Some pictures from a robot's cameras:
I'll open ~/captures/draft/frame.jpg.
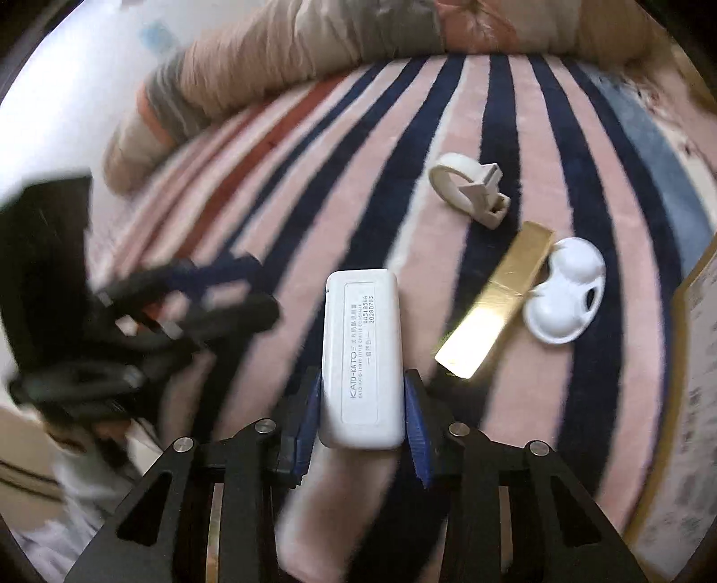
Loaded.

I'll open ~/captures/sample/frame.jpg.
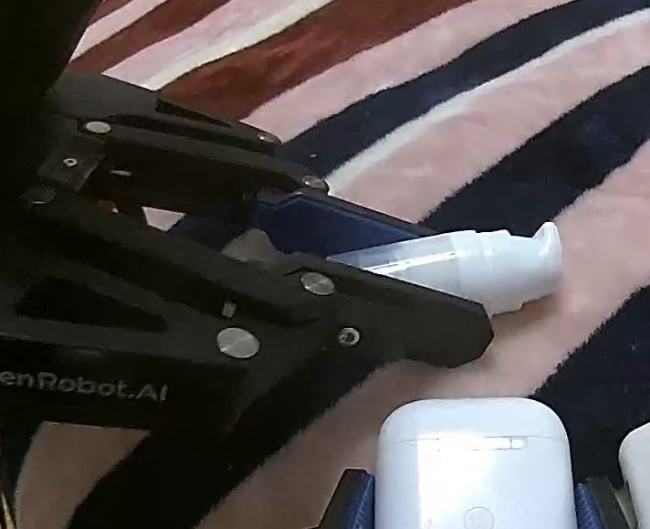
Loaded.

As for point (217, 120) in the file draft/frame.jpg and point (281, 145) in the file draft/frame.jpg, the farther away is point (217, 120) in the file draft/frame.jpg.
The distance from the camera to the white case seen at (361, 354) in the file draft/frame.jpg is 11.4 cm.
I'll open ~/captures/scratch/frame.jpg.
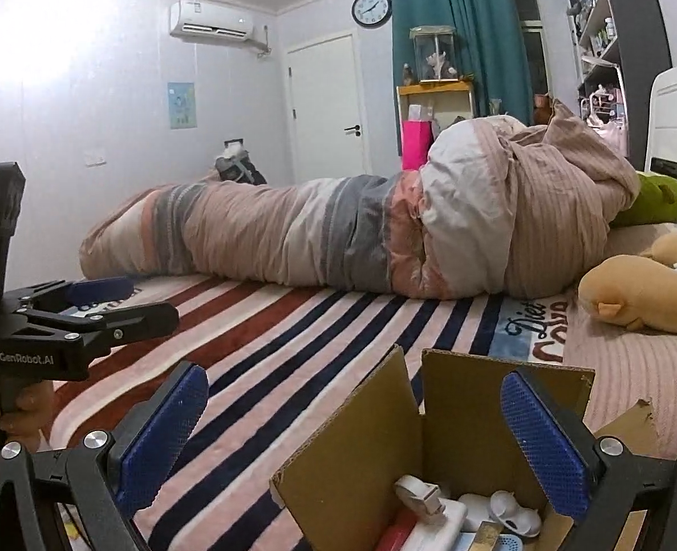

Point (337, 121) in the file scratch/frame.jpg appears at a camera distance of 327.3 cm.
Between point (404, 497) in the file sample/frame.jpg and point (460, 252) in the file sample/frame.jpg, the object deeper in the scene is point (460, 252) in the file sample/frame.jpg.
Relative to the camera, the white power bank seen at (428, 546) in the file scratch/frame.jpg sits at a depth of 20.0 cm.
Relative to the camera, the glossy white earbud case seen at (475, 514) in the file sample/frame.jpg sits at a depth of 9.7 cm.
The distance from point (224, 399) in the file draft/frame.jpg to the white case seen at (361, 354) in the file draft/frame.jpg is 10.4 cm.
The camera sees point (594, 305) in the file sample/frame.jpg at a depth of 13.9 cm.
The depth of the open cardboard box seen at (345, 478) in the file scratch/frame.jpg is 19.8 cm.
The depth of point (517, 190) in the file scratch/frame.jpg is 54.6 cm.
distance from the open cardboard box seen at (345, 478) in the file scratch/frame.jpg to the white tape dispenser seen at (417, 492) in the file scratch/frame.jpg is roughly 6.2 cm
